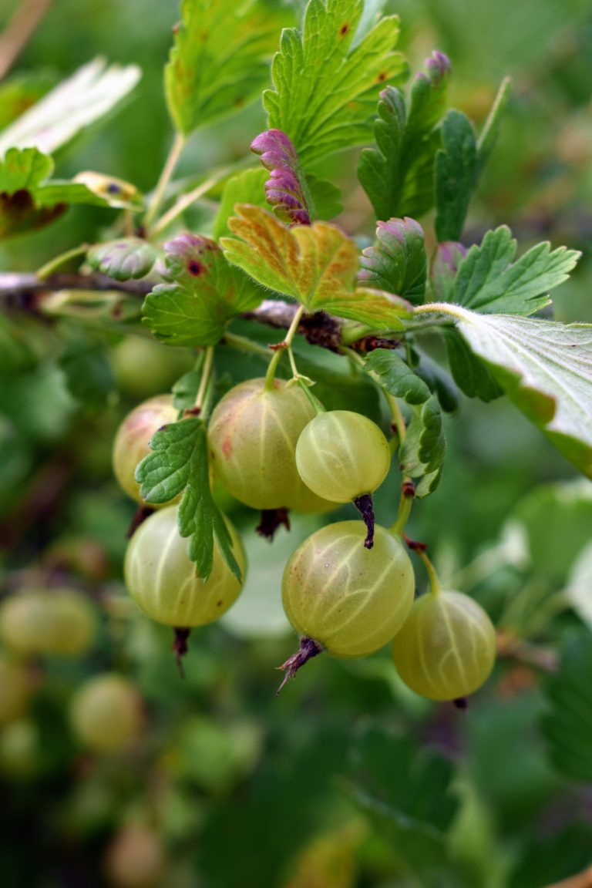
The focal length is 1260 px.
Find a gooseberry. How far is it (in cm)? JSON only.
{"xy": [347, 590], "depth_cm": 15.1}
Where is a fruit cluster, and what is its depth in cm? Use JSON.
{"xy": [329, 562], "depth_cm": 15.2}
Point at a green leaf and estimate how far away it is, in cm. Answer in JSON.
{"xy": [310, 267], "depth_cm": 14.5}
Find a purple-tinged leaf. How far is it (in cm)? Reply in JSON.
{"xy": [197, 294], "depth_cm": 16.1}
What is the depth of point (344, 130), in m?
0.175
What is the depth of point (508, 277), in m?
0.163
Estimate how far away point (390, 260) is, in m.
0.155
